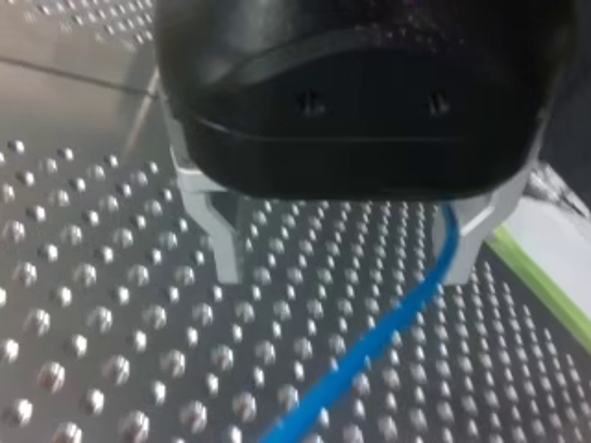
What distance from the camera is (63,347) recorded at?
172 millimetres

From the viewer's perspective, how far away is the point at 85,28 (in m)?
0.351

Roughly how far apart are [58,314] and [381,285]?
0.172 meters

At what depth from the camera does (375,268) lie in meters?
0.312

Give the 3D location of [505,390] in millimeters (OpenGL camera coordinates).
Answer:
(107, -86, -284)

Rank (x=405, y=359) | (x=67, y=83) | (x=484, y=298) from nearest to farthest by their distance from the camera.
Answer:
(x=405, y=359) < (x=67, y=83) < (x=484, y=298)

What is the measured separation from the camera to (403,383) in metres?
0.246

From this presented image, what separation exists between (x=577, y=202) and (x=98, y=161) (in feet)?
2.054

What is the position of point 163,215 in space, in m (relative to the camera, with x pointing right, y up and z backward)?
(-0.058, 0.003, -0.248)

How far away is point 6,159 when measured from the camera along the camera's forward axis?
22.3 centimetres

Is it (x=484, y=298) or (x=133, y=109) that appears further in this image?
(x=484, y=298)

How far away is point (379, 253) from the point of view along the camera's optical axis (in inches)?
12.84

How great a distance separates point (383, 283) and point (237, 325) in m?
0.109

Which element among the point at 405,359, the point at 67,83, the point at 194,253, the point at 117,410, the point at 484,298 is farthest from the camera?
the point at 484,298

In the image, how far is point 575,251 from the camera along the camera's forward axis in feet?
1.779

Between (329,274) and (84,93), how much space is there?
156 millimetres

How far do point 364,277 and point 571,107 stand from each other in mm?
534

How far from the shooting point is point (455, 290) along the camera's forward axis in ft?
1.119

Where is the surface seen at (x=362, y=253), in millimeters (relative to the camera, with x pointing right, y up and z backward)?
(38, -18, -316)

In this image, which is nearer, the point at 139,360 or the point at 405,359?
the point at 139,360

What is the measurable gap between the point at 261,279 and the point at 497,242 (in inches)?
10.26

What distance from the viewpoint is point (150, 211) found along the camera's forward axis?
24.8 cm

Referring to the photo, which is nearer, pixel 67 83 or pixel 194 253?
pixel 194 253
